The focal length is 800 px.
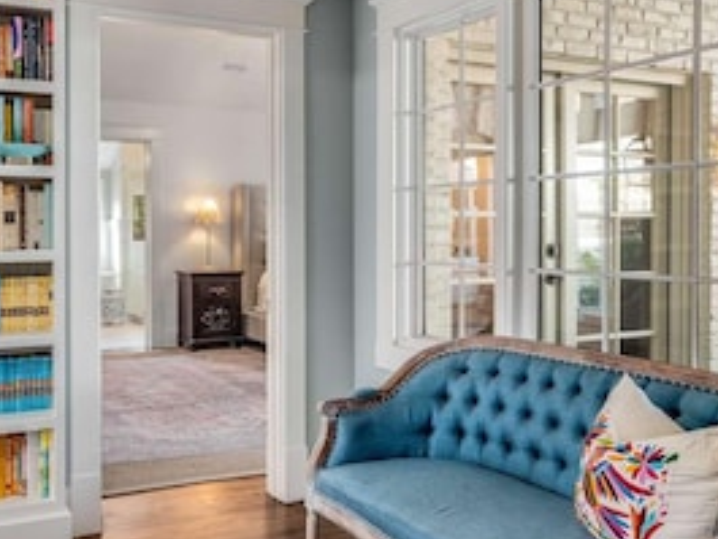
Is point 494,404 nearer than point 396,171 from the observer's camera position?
Yes

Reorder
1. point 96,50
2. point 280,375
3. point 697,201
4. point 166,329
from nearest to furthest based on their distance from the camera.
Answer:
point 697,201 < point 96,50 < point 280,375 < point 166,329

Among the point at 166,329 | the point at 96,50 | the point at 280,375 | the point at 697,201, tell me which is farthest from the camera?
the point at 166,329

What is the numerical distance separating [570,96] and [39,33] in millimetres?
1902

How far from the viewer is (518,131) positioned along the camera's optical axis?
3073 millimetres

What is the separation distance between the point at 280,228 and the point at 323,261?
265 mm

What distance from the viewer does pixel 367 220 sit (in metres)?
3.76

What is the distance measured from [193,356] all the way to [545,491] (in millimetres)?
5294

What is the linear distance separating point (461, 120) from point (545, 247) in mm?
657

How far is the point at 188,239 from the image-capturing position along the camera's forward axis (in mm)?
7992

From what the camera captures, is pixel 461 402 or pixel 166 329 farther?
pixel 166 329

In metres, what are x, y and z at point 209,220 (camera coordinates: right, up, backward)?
(-1.54, 0.50, -8.05)

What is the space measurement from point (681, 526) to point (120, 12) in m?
2.58

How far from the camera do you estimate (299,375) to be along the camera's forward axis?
3.67 m

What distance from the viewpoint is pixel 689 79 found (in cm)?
261

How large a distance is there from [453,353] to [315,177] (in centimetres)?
112

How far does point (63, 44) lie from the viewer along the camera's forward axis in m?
2.80

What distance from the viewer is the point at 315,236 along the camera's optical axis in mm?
3713

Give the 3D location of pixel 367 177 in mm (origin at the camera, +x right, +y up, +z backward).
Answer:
(14, 425, -3743)

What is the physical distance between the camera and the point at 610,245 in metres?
2.87

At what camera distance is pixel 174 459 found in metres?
4.17

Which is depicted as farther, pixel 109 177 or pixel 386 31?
pixel 109 177

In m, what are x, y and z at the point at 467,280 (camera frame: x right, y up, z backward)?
(0.41, -0.04, -3.42)
